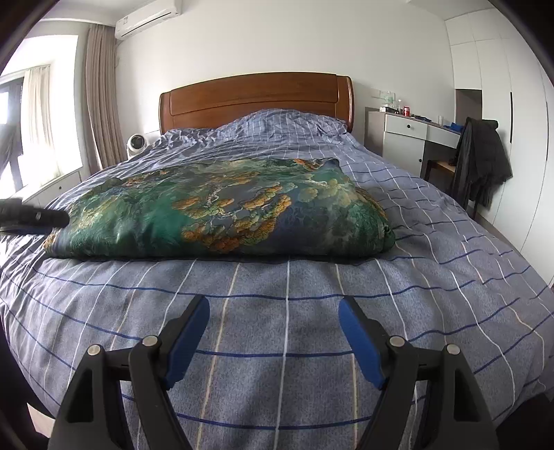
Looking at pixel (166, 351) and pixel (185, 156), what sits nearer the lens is pixel (166, 351).
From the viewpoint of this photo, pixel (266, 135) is 127 centimetres away.
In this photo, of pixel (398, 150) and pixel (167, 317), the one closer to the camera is pixel (167, 317).
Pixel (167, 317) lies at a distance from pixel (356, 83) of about 220 centimetres.
